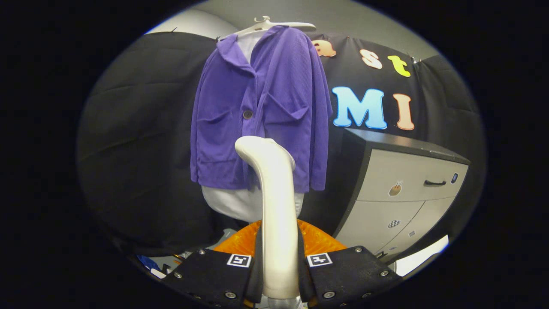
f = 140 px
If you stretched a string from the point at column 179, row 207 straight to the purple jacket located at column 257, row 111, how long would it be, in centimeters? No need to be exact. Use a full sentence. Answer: The segment joining the point at column 179, row 207 and the purple jacket located at column 257, row 111 has a length of 97 centimeters.
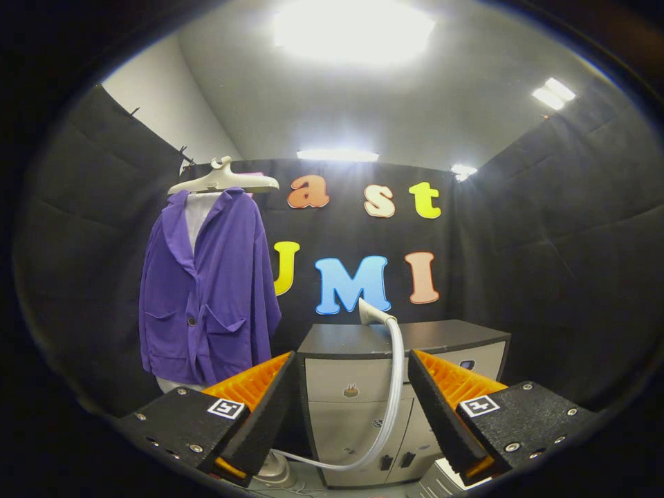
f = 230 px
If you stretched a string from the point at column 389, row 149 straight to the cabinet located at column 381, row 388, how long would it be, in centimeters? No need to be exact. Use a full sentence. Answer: The segment joining the point at column 389, row 149 and the cabinet located at column 381, row 388 has a length of 340 centimeters.
